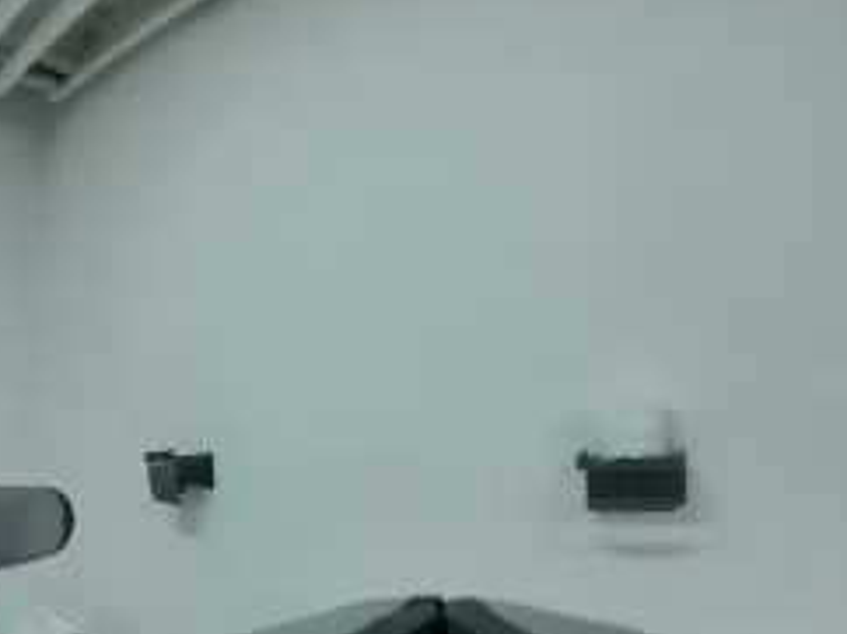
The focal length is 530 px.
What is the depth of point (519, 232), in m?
0.986
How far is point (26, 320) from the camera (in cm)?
191.3
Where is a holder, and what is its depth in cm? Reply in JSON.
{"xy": [631, 485], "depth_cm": 82.0}
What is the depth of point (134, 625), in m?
1.471
